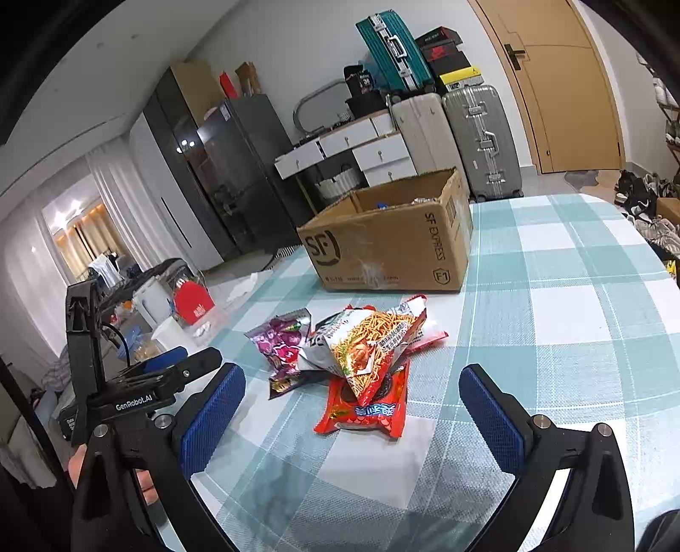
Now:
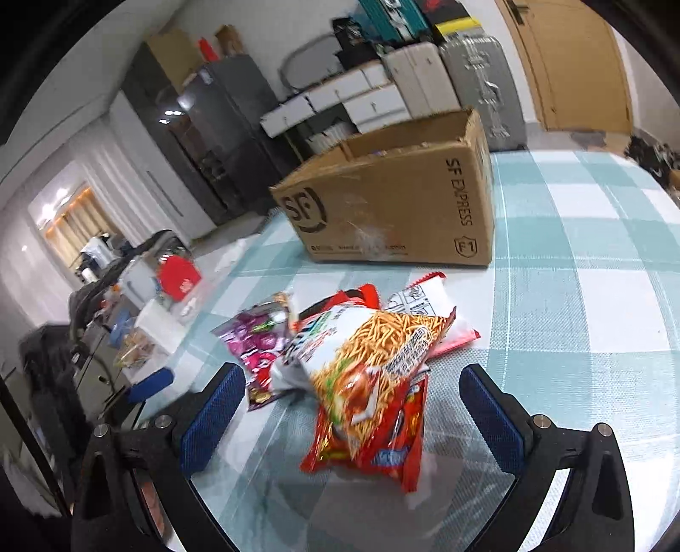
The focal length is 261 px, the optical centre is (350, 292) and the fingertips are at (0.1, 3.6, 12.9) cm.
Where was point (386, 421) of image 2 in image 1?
[380, 376]
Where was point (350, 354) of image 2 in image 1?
[357, 334]
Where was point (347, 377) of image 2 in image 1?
[355, 346]
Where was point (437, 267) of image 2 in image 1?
[420, 292]
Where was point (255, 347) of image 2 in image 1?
[284, 343]
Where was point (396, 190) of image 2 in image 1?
[391, 235]
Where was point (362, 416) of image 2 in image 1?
[364, 372]
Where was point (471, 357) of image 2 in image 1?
[443, 351]
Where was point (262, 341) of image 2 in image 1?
[289, 339]
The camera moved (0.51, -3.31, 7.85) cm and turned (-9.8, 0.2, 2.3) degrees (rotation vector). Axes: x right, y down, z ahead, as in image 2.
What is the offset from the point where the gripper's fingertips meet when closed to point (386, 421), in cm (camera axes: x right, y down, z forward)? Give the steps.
Same point in image 1: (380, 376)
Lens distortion: too large to triangulate
Depth: about 11.4 cm
Right of the camera: about 1.8 cm
Down from the camera: about 6.2 cm
From the fingertips = (right, down, depth) - fingertips = (1.8, 6.2, 11.4) - (0.1, 3.6, 12.9) = (1.7, 2.6, -1.5) cm
Would the fingertips close on that exact spot? no
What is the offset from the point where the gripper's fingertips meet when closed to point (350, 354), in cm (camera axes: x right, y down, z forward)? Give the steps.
Same point in image 1: (357, 334)
Lens distortion: small
Corrected for the turn = (357, 334) rotated by (9.8, -0.2, -2.3) degrees = (357, 289)
Parallax in y = 289 - 354 = -65 px
Pixels from centre = 289 - 292 = -3 px
Depth = (focal length * move down - pixels from centre * move ahead) / parallax = (261 * (-3.31) - (-3) * 7.85) / (-65) = (-863.91 - (-23.55)) / (-65) = -840.36 / (-65) = 12.9 cm
Right of the camera = (x - centre x) * depth / focal length = (350 - 350) * 12.9 / 261 = 0.0 cm
Down from the camera = (y - centre y) * depth / focal length = (354 - 292) * 12.9 / 261 = 3.1 cm
From the fingertips = (right, down, depth) - fingertips = (0.0, 3.1, 12.9) - (0.1, 3.6, 12.9) = (-0.1, -0.5, 0.0) cm
Would the fingertips close on that exact spot? yes
